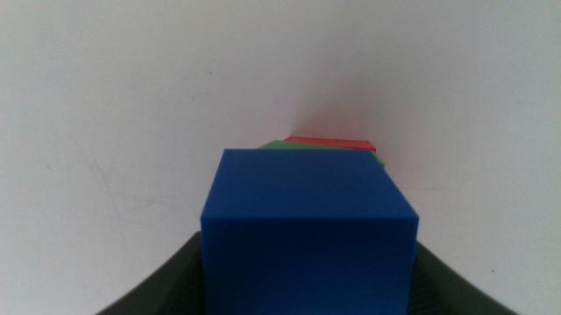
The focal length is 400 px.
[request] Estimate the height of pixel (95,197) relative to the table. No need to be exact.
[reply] Its height is 0 millimetres.
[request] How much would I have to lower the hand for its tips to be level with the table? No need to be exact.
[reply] I'd estimate 124 millimetres.
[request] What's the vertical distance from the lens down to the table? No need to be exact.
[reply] The camera is at 240 millimetres.
